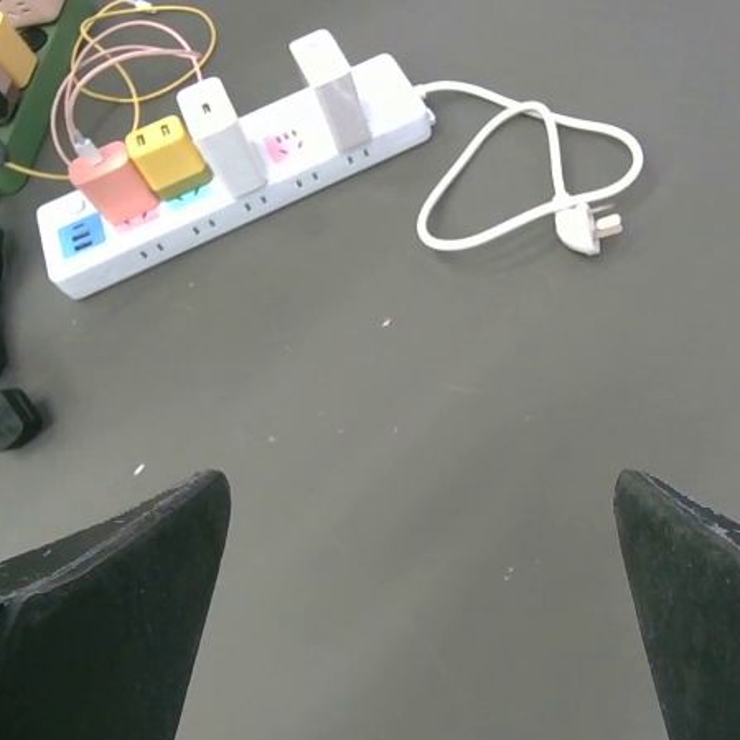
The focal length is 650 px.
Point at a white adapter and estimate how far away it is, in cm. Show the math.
Position in the image: (211, 119)
Opposite edges: (200, 150), (241, 128)
Apparent span = √((241 − 200)² + (150 − 128)²) = 47 px
Actual span ≈ 3.0 cm
Distance from the camera = focal length × actual span / apparent span = 650 × 3.0 / 47 = 41.5 cm
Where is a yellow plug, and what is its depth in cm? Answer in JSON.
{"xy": [163, 152], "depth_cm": 43.6}
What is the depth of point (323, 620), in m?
0.356
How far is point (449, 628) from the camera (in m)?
0.344
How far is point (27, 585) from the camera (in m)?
0.083
